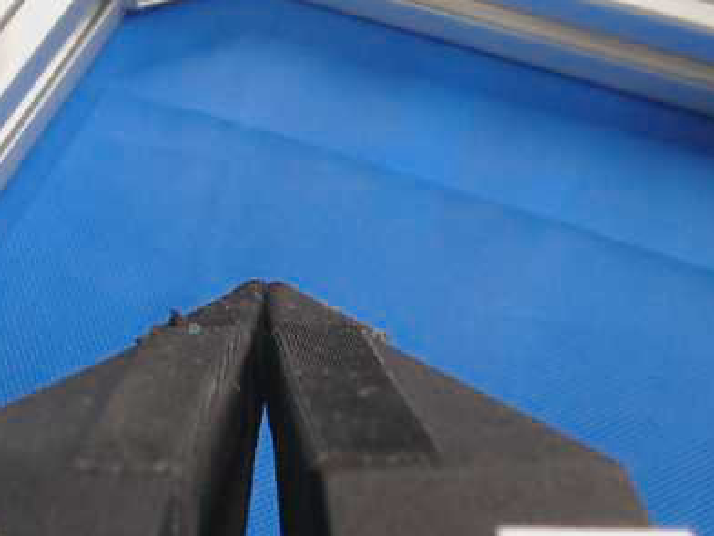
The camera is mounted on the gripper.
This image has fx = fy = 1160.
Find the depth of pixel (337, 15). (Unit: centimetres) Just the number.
34.9
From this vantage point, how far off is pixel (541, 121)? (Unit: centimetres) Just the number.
32.9
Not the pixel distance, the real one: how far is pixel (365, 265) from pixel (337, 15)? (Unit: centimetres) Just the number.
9.6
